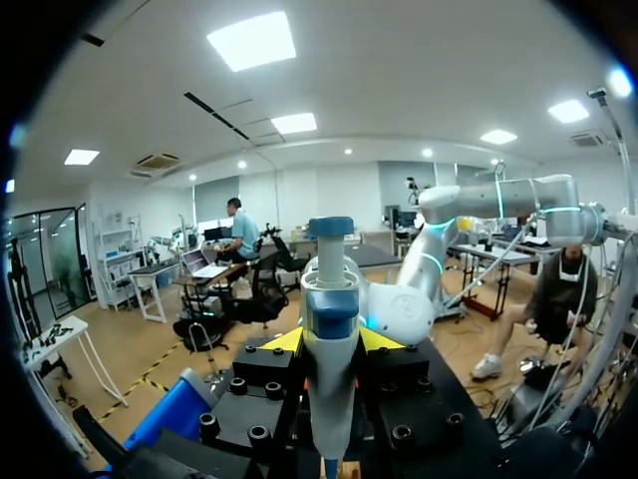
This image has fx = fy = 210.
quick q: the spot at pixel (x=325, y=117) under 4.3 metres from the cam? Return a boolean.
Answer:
true
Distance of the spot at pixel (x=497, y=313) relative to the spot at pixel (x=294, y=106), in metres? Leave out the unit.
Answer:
3.524
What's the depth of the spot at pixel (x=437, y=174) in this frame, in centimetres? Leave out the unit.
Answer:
516.3
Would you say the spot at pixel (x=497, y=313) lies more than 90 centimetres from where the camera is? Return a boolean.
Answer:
true
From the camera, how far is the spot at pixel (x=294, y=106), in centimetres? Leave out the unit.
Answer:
220.7
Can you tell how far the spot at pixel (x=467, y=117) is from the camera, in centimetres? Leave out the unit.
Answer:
222.6
